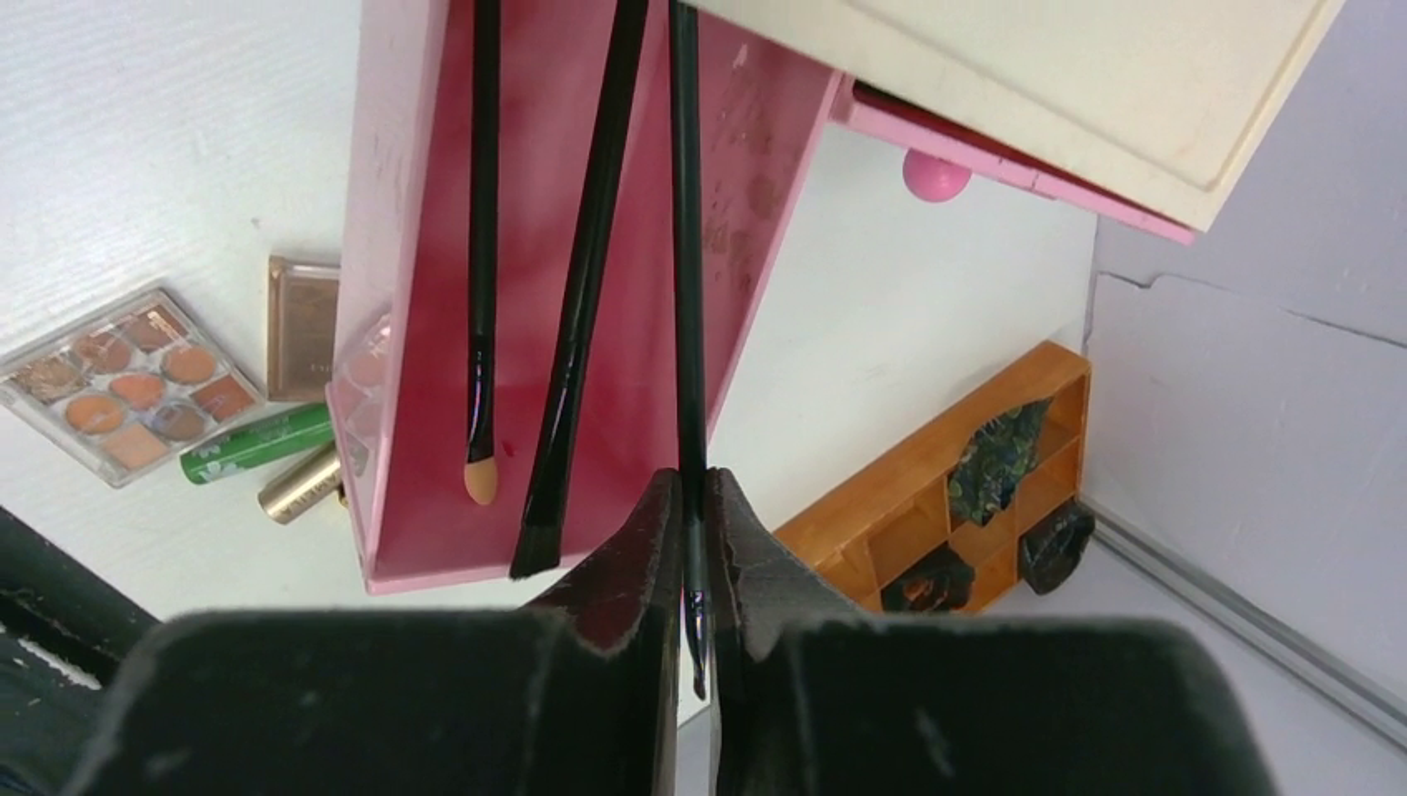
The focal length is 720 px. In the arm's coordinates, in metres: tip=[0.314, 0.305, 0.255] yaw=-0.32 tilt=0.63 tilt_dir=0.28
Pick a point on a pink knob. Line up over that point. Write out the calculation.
Pink knob: pixel (934, 178)
Spot straight below the gripper: (421, 200)
Gap right in the image: about 0.102 m
Gap up in the image: about 0.040 m
Image right, in the arm's axes = (cos(yaw), sin(yaw)) = (cos(-0.32), sin(-0.32)) = (0.949, -0.315)
Image up, in the arm's axes = (-sin(yaw), cos(yaw)) = (0.315, 0.949)
Move = gap right * image right + gap up * image up = 0.102 * (0.949, -0.315) + 0.040 * (0.315, 0.949) = (0.109, 0.006) m
Goal = tip + move = (0.314, 0.305) + (0.109, 0.006) = (0.423, 0.311) m
Length of the move = sqrt(0.109^2 + 0.006^2) = 0.109 m
Lined up to begin with (within 0.02 m)? 0.109 >= 0.02, so no
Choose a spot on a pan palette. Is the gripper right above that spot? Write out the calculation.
Pan palette: pixel (125, 385)
Spot straight below the gripper: (421, 200)
Gap right in the image: about -0.134 m
Gap up in the image: about -0.058 m
Image right, in the arm's axes = (cos(yaw), sin(yaw)) = (cos(-0.32), sin(-0.32)) = (0.949, -0.315)
Image up, in the arm's axes = (-sin(yaw), cos(yaw)) = (0.315, 0.949)
Move = gap right * image right + gap up * image up = -0.134 * (0.949, -0.315) + (-0.058) * (0.315, 0.949) = (-0.145, -0.013) m
Goal = tip + move = (0.314, 0.305) + (-0.145, -0.013) = (0.169, 0.292) m
Length of the move = sqrt((-0.145)^2 + (-0.013)^2) = 0.146 m
Lined up (within 0.02 m)? 0.146 >= 0.02, so no
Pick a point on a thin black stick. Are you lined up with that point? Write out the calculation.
Thin black stick: pixel (545, 509)
Spot straight below the gripper: (421, 200)
Gap right in the image: about -0.027 m, ignoring height (the point only appears right of the landing spot because of the viewpoint)
Gap up in the image: about -0.008 m
Image right, in the arm's axes = (cos(yaw), sin(yaw)) = (cos(-0.32), sin(-0.32)) = (0.949, -0.315)
Image up, in the arm's axes = (-sin(yaw), cos(yaw)) = (0.315, 0.949)
Move = gap right * image right + gap up * image up = -0.027 * (0.949, -0.315) + (-0.008) * (0.315, 0.949) = (-0.028, 0.001) m
Goal = tip + move = (0.314, 0.305) + (-0.028, 0.001) = (0.286, 0.306) m
Length of the move = sqrt((-0.028)^2 + 0.001^2) = 0.028 m
Lined up (within 0.02 m)? 0.028 >= 0.02, so no
